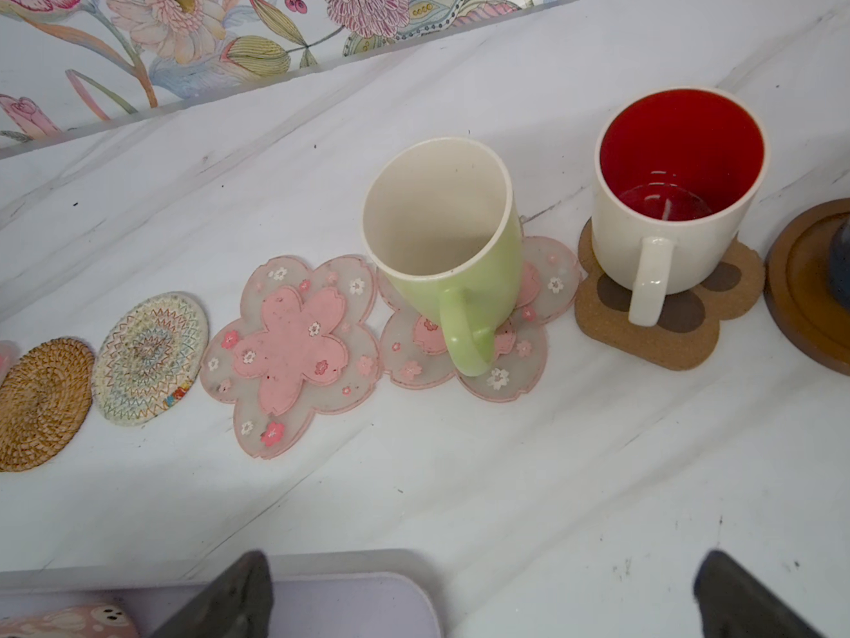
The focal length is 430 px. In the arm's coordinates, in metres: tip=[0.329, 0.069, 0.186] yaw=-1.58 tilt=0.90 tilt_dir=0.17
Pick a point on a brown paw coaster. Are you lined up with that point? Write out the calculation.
Brown paw coaster: pixel (677, 343)
Spot straight below the gripper: (538, 548)
Offset right in the picture ≈ 0.094 m
Offset up in the picture ≈ 0.108 m
Picture right, in the arm's axes = (cos(yaw), sin(yaw)) = (cos(-1.58), sin(-1.58)) = (-0.009, -1.000)
Picture up, in the arm's axes = (-sin(yaw), cos(yaw)) = (1.000, -0.009)
Move = offset right × picture right + offset up × picture up = 0.094 × (-0.009, -1.000) + 0.108 × (1.000, -0.009) = (0.107, -0.095) m
Goal = tip + move = (0.329, 0.069) + (0.107, -0.095) = (0.436, -0.026) m
Length of the move = √(0.107² + (-0.095)²) = 0.143 m
Lined up (within 0.02 m)? 0.143 ≥ 0.02, so no
